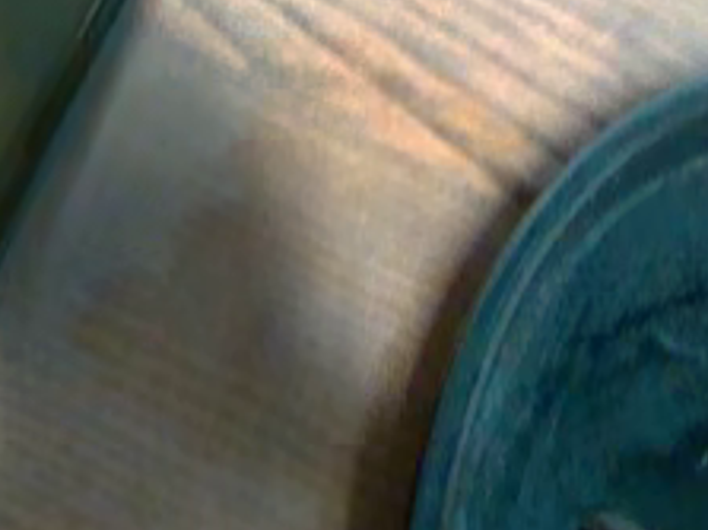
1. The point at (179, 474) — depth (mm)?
194 mm
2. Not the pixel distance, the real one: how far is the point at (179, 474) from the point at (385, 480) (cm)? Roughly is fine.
4 cm
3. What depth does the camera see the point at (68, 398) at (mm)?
190 mm
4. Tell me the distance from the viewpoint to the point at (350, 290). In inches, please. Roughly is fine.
9 in
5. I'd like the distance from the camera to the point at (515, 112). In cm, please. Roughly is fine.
27 cm
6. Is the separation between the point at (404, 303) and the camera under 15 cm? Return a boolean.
false
